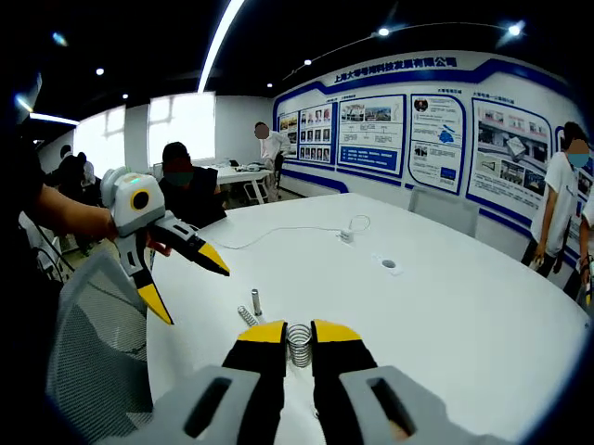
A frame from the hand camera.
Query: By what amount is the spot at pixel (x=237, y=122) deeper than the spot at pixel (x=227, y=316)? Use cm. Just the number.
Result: 371
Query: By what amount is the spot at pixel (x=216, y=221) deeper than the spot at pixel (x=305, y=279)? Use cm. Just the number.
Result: 32
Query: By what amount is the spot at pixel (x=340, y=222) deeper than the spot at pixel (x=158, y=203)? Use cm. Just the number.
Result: 58
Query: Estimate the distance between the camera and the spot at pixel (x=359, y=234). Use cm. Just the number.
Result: 68
